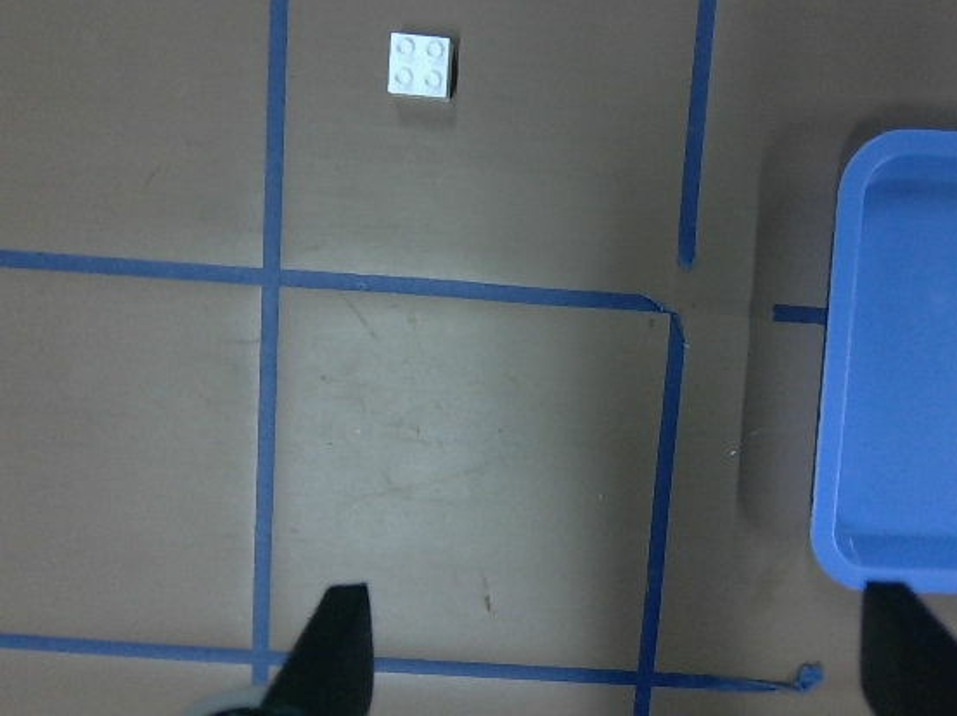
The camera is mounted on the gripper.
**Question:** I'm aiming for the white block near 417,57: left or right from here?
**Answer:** left

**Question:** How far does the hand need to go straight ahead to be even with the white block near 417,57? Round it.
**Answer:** about 30 cm

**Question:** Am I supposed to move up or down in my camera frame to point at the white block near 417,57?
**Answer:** up

